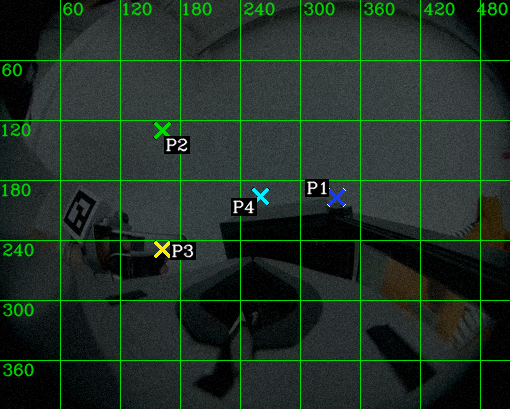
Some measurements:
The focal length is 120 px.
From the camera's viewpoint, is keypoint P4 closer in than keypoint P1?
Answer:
no
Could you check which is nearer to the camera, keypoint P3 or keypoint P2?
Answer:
keypoint P3
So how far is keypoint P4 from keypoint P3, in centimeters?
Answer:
59.2
